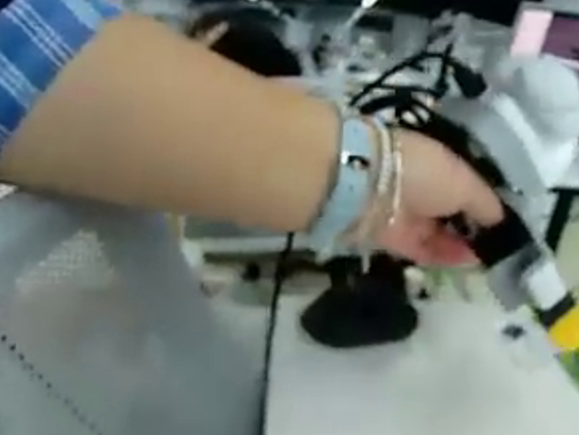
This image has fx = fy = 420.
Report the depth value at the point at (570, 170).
About 45.5 cm.
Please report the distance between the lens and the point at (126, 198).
About 19.1 cm.
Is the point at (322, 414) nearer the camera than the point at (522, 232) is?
No.
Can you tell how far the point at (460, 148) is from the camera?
About 22.1 cm.
